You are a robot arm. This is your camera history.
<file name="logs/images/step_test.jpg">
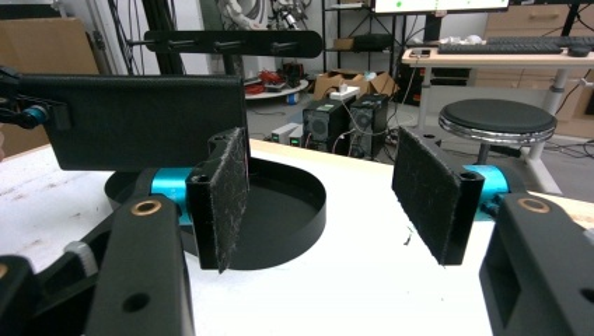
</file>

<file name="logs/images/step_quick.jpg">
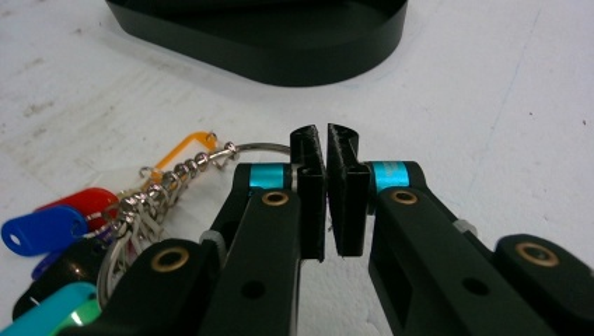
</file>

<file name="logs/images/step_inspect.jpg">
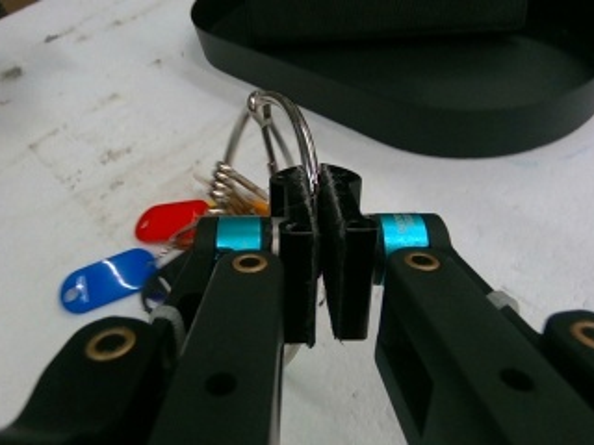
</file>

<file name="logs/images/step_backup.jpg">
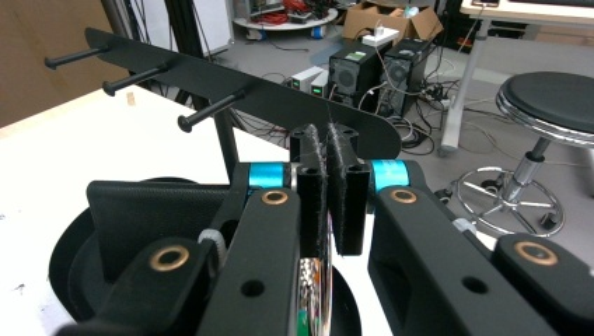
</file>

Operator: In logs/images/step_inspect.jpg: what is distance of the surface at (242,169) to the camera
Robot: Approximately 22.6cm.
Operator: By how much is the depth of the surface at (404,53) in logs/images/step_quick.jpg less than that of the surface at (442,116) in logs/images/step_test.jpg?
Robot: 77.3cm.
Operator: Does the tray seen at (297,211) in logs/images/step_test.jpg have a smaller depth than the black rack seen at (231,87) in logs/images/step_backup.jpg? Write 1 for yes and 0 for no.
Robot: 0
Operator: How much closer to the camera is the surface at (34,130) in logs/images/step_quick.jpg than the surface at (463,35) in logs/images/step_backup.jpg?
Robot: 215.3cm.
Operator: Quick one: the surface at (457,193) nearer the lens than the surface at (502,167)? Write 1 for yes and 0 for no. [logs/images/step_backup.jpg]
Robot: 1
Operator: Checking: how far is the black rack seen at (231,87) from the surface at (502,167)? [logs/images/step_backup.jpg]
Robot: Approximately 151.8cm.
